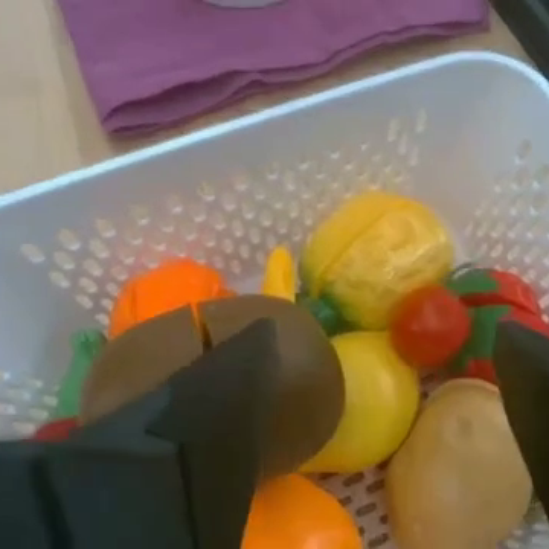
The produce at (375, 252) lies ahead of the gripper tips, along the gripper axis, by 0.07 meters.
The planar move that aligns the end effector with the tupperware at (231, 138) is 0.04 meters to the left and 0.04 meters up.
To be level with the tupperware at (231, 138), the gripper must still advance 0.05 meters.
